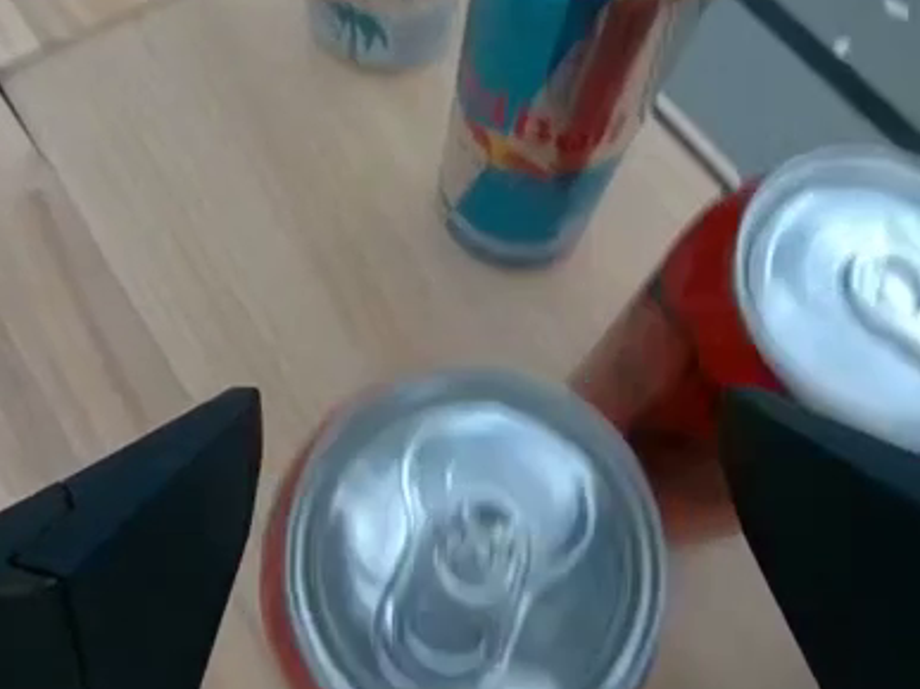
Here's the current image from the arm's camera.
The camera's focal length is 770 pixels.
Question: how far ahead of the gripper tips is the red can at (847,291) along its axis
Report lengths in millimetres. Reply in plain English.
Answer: The remaining forward travel before the fingers are even with the red can at (847,291) is 27 mm.

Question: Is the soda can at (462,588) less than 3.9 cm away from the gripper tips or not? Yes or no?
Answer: Yes

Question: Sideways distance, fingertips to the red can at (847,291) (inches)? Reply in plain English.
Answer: Lining my fingers up with the red can at (847,291) takes a sideways move of 2.4 in right.

